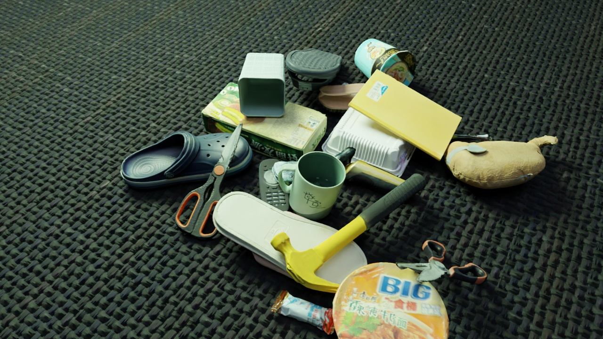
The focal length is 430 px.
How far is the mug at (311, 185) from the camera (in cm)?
75.9
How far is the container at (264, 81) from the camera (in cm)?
87.5
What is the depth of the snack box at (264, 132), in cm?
90.5
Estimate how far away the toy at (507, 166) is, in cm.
81.9
